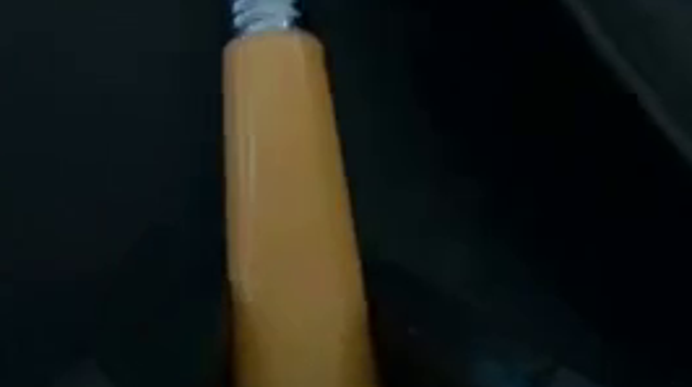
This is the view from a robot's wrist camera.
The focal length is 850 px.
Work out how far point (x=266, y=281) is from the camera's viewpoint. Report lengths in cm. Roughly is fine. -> 9 cm
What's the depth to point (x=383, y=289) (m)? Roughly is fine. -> 0.10 m
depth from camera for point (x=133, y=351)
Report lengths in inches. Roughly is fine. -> 3 in
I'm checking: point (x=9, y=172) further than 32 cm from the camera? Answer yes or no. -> No
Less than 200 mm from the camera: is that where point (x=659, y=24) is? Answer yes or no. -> Yes
